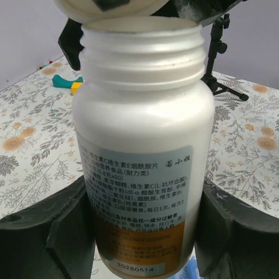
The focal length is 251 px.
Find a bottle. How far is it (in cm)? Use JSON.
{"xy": [142, 145], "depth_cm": 7.6}
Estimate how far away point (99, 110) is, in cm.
7.6
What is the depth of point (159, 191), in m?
0.09
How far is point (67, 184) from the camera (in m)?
0.45
